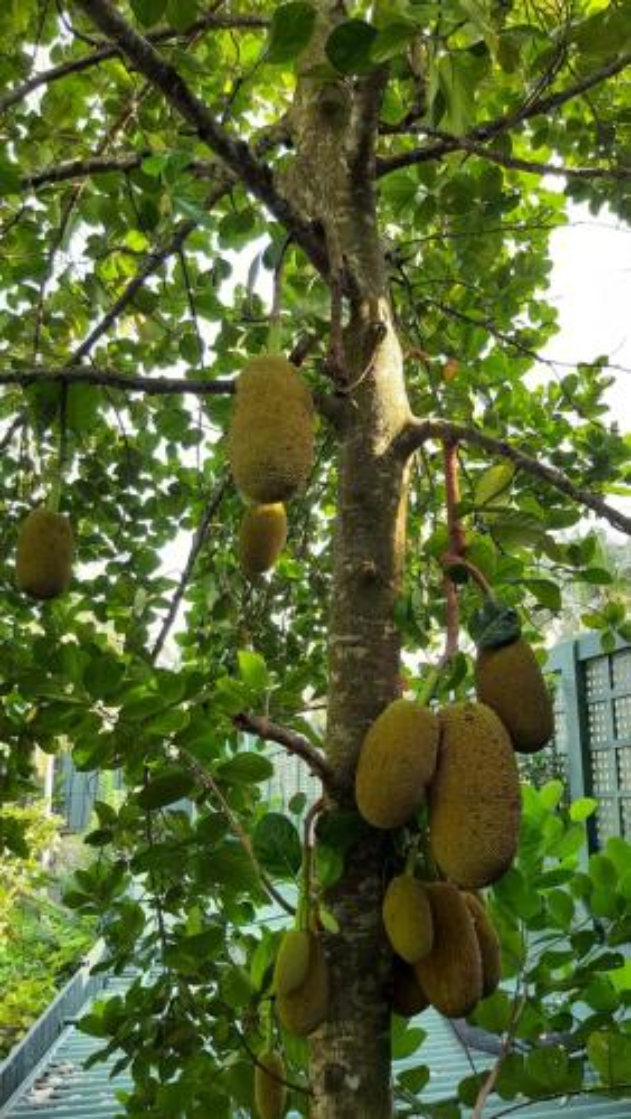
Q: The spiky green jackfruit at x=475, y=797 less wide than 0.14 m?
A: No.
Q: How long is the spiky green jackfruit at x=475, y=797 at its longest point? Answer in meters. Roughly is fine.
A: 0.4
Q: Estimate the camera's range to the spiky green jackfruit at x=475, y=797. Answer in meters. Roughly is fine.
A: 3.2
